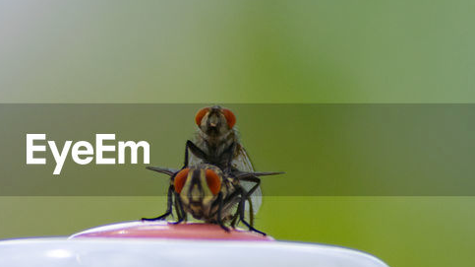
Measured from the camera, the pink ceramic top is 5in away.
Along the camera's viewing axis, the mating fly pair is 5in out.
